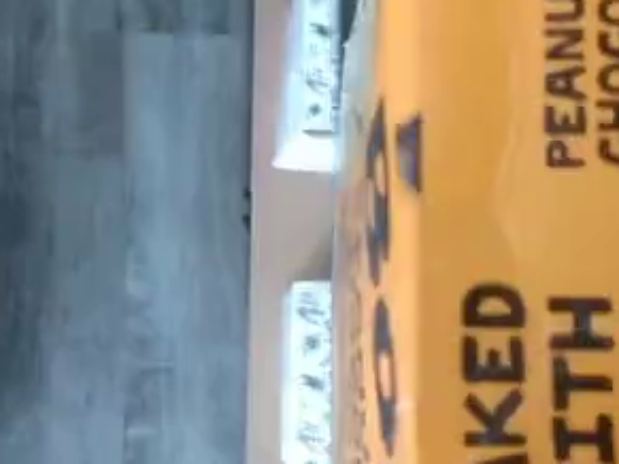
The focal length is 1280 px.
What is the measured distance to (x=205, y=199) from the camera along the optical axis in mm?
1011

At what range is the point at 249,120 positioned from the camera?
3.346 feet

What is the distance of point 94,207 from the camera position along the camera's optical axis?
1003mm

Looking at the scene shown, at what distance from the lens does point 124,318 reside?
99.6 centimetres

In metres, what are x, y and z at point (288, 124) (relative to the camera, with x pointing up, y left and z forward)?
(0.070, 0.014, 0.838)

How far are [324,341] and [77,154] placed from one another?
344 mm

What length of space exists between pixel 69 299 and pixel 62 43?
20.2 cm

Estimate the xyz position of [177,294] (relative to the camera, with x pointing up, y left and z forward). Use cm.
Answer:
(-4.9, 10.3, 100.1)

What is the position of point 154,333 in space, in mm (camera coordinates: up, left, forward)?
(-78, 121, 996)

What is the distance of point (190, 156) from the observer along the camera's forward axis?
1013mm

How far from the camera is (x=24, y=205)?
999mm

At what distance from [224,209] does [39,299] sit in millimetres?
159

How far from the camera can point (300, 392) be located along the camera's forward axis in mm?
748

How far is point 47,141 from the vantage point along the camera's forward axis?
100.5 cm

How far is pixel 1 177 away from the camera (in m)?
0.999
